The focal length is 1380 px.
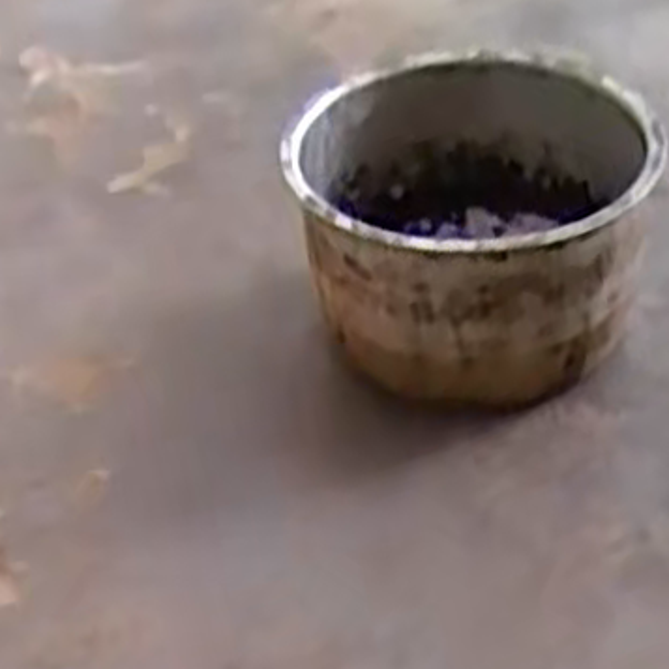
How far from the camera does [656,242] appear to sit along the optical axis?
0.918 meters

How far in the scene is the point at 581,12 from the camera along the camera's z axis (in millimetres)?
1211

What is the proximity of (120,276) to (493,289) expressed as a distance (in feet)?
1.041

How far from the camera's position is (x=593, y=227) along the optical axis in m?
0.723

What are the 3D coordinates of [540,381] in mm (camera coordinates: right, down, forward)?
(119, 27, 789)

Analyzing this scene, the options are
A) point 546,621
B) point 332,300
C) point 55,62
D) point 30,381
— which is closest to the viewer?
point 546,621

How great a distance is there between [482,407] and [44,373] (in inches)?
10.82

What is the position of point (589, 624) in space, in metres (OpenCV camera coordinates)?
(0.128, 0.146, 0.681)

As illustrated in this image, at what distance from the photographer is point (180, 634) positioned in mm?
698

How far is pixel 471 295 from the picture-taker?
0.735 m

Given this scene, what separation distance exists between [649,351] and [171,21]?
2.025 ft

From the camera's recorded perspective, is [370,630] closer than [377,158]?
Yes

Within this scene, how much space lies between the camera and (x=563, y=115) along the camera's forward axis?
885 mm

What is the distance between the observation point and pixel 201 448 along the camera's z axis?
31.47 inches

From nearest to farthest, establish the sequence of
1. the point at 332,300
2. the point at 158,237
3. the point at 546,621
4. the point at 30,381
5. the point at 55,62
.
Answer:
1. the point at 546,621
2. the point at 332,300
3. the point at 30,381
4. the point at 158,237
5. the point at 55,62

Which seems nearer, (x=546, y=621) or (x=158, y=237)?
(x=546, y=621)

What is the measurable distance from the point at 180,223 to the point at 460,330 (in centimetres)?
33.9

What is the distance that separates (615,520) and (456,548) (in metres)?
0.087

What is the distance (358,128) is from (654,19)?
1.326 ft

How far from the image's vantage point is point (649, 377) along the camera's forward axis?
0.818 meters

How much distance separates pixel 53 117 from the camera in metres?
1.120

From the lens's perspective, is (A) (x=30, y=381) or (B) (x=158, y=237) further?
(B) (x=158, y=237)

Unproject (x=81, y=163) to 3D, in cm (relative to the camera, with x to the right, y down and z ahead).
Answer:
(-18.8, -12.7, 106.2)
